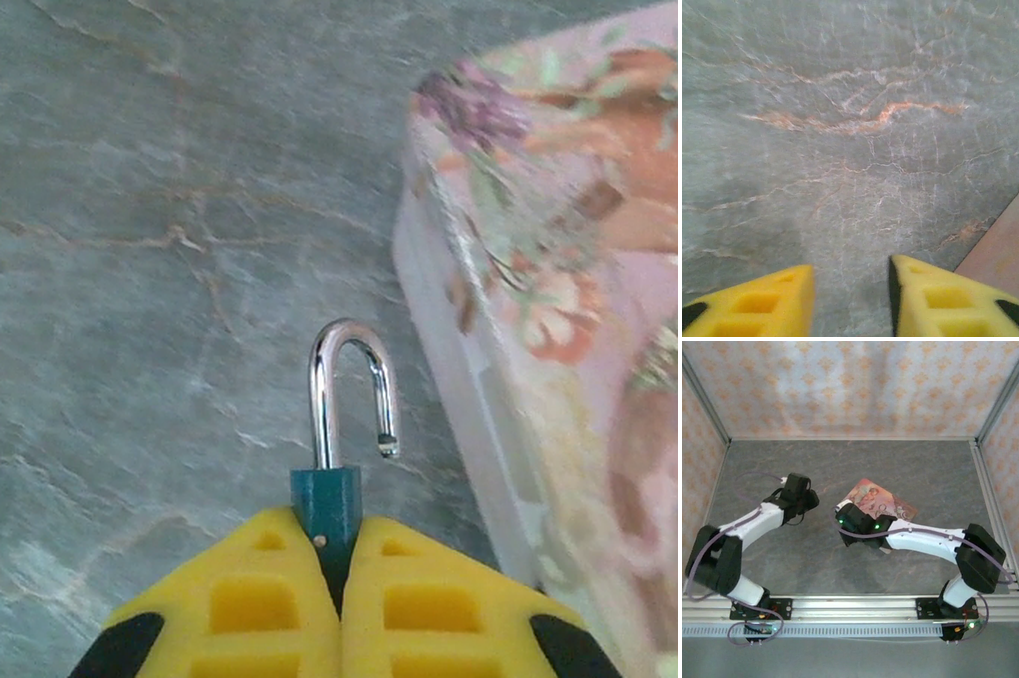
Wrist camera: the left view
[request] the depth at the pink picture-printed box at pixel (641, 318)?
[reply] Approx. 11.2 centimeters.
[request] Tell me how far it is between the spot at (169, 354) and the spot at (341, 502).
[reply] Approx. 13.0 centimeters.
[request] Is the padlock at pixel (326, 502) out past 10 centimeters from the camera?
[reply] No.
